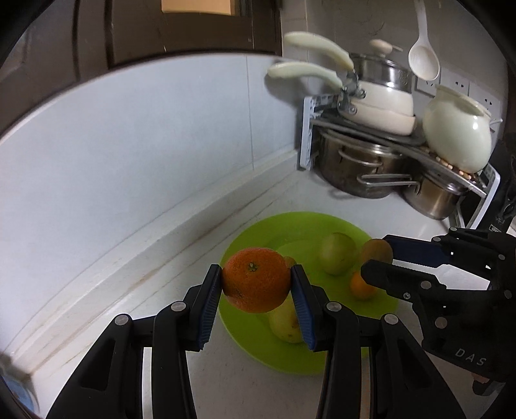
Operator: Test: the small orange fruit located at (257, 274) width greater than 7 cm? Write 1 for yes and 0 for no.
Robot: 0
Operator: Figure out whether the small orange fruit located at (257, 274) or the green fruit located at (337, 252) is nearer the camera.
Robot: The small orange fruit
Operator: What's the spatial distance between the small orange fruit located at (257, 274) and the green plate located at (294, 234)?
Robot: 18.2 cm
